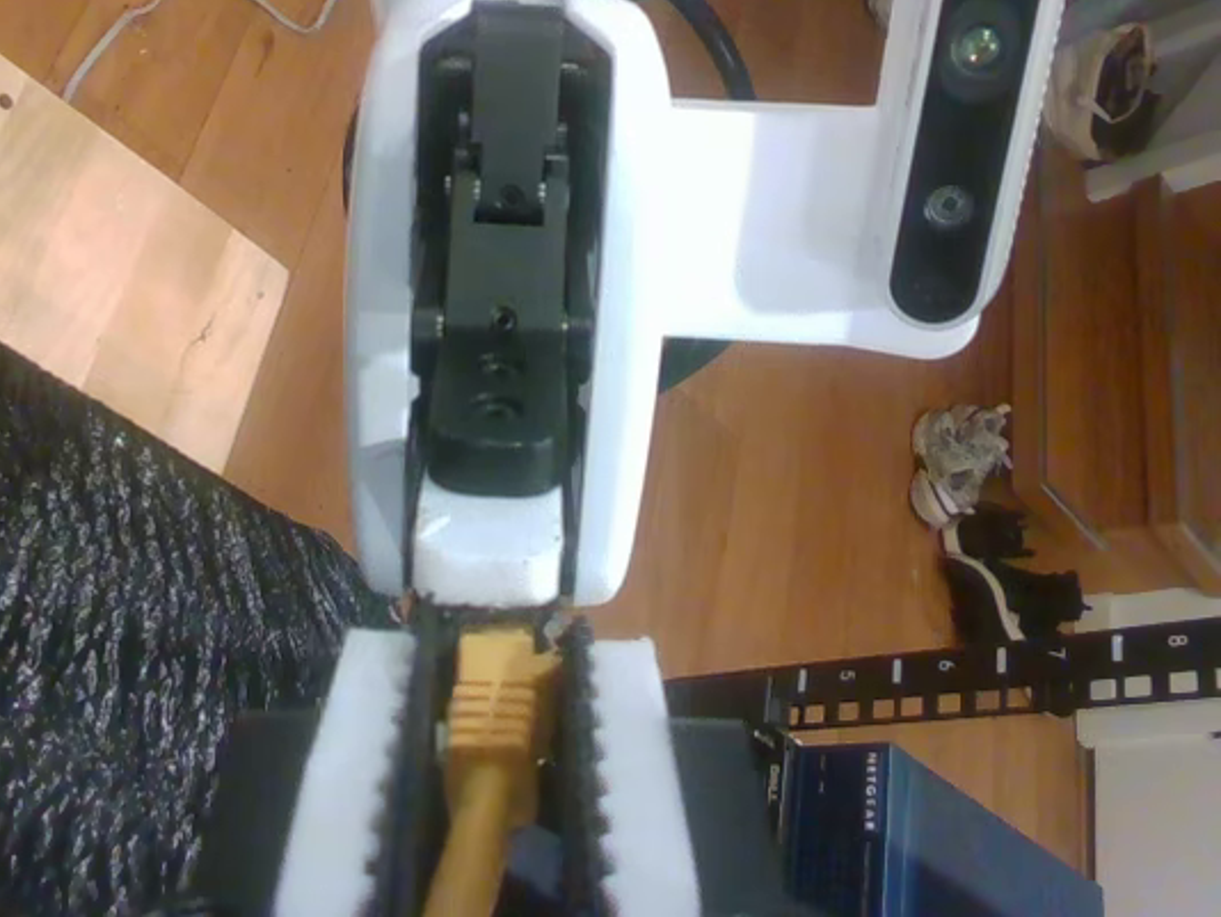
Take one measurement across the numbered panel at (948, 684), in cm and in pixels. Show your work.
Actual size ≈ 2.7 cm
Opposite edges: (945, 651), (953, 719)
Size in the image = √((953 − 945)² + (719 − 651)²) = 68 px
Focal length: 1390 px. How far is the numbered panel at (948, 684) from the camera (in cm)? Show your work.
Distance = focal length × actual size / size in the image = 1390 × 2.7 / 68 = 55.2 cm
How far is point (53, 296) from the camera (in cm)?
69.0
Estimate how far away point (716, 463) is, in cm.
244.0
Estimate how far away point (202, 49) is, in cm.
190.5
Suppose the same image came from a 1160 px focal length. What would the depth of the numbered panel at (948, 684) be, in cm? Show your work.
Distance = focal length × actual size / size in the image = 1160 × 2.7 / 68 = 46.1 cm
